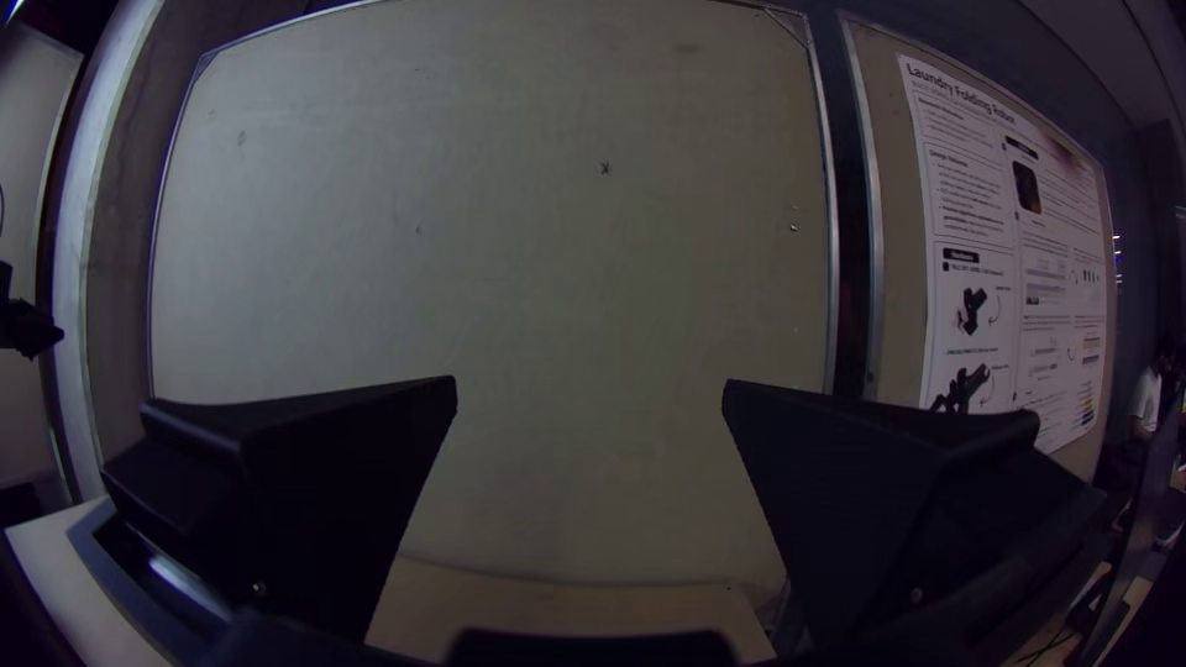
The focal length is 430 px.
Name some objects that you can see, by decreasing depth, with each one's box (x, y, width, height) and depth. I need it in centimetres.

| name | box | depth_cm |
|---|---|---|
| beige bulletin board | [149, 0, 686, 602] | 62.3 |
| beige bulletin board | [845, 19, 271, 459] | 58.4 |

